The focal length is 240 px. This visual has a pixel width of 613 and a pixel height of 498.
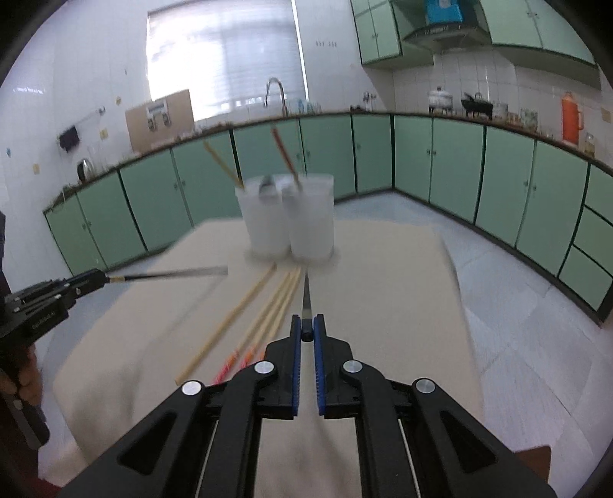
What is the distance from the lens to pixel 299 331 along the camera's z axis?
112 mm

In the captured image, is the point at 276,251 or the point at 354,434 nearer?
the point at 354,434

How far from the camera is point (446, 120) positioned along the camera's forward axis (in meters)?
1.22

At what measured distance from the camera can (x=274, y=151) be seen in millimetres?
1548

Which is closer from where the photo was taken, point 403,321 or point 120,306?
point 403,321

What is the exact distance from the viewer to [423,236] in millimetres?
413

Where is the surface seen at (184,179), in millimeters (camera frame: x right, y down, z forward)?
(-856, -570, 1415)

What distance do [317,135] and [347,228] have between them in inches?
55.80

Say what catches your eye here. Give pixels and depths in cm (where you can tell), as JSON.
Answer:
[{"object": "beige cloth", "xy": [383, 287], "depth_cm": 31.2}, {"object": "orange flask", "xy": [571, 119]}, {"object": "tap", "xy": [283, 98], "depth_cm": 172.8}]

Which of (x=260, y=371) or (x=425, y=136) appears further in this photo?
(x=425, y=136)

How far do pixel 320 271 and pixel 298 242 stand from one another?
0.06 meters

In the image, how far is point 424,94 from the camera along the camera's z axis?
1744 millimetres

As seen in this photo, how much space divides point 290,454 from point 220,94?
2.33 meters

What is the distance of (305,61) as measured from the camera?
1668 millimetres

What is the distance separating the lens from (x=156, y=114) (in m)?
1.25

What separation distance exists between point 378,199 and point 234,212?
4.064 feet

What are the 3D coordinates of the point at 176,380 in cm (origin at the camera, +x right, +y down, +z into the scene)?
(-14.8, 13.6, 21.2)

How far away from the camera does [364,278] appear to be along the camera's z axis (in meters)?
0.33
